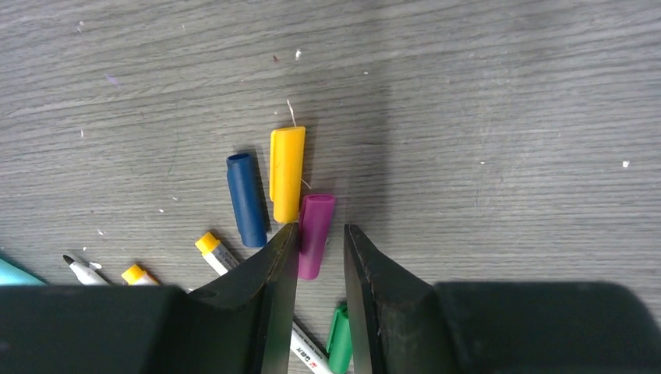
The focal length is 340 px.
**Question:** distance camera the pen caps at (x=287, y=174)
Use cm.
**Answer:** Roughly 13.5 centimetres from the viewpoint.

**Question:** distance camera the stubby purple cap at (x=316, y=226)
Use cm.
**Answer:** Roughly 14.3 centimetres from the viewpoint.

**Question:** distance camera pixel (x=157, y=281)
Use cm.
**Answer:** Roughly 18.8 centimetres from the viewpoint.

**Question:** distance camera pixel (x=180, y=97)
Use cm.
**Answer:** Roughly 14.2 centimetres from the viewpoint.

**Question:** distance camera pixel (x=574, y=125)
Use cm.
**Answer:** Roughly 11.7 centimetres from the viewpoint.

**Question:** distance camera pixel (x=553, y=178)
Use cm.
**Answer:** Roughly 12.6 centimetres from the viewpoint.

